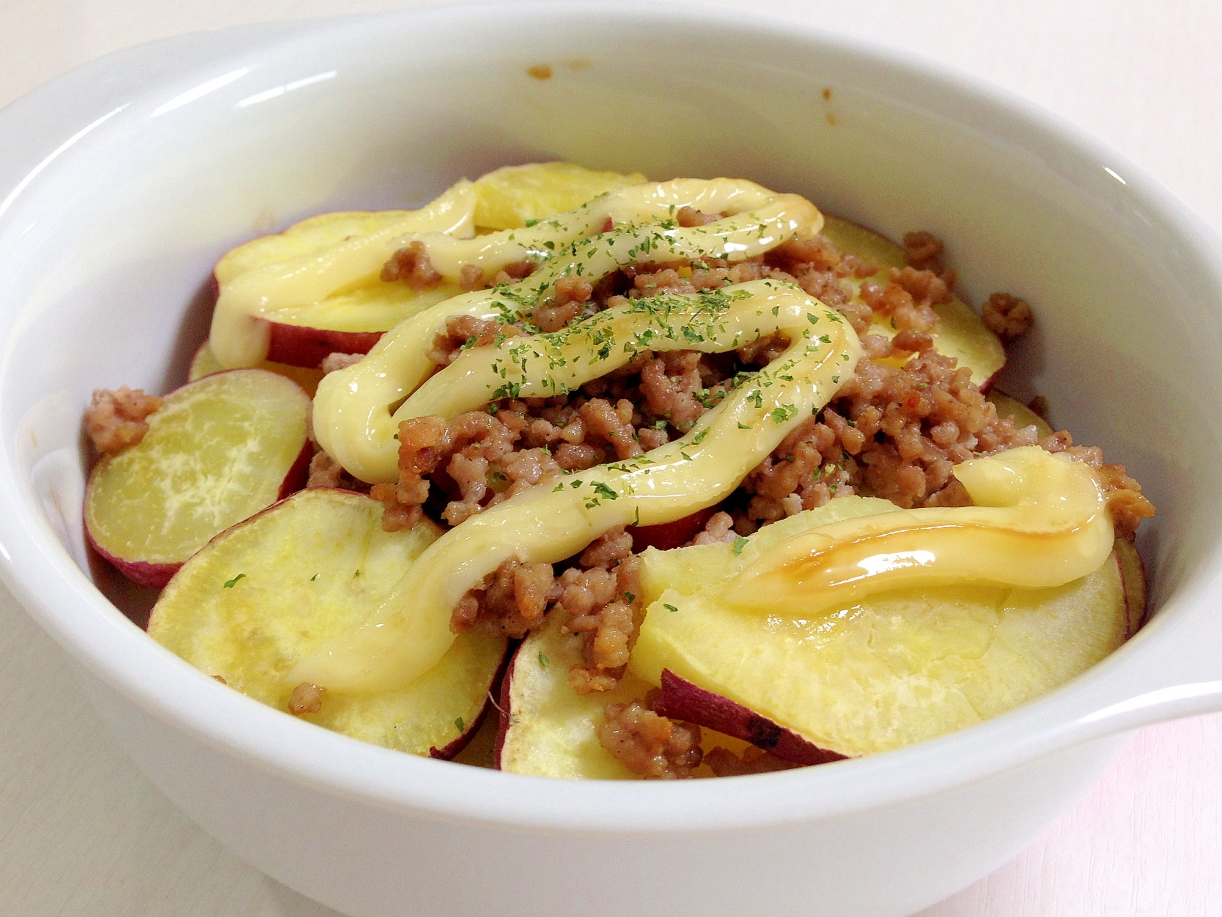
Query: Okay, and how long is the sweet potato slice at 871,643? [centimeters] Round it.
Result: Roughly 5 cm.
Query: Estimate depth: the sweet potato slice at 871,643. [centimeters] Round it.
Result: Its depth is about 16 cm.
